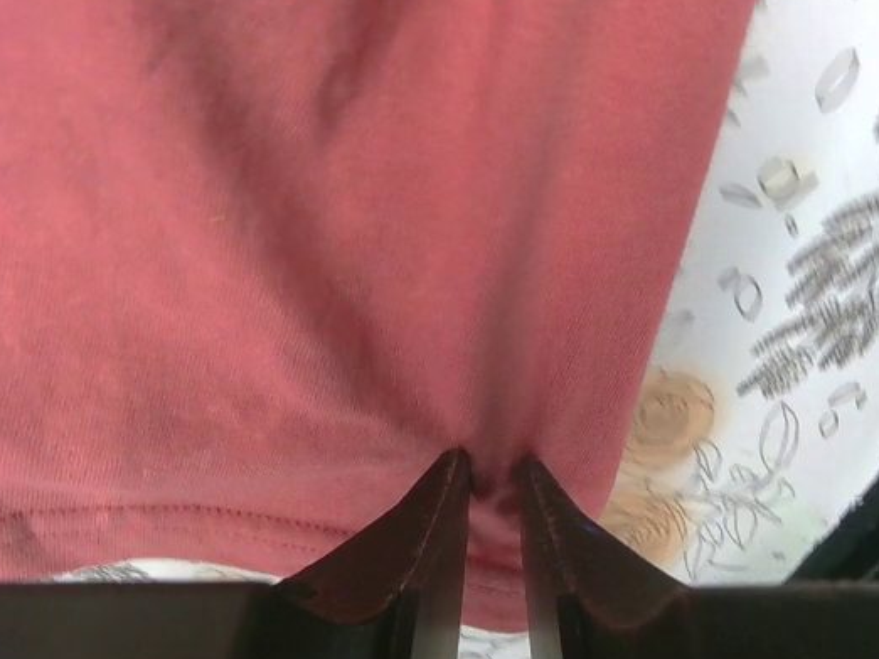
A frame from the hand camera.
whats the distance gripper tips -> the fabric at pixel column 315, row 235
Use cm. Around 6.3 centimeters, I'd say.
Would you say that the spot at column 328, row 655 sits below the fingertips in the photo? Yes.
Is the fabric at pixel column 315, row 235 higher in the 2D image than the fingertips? Yes.
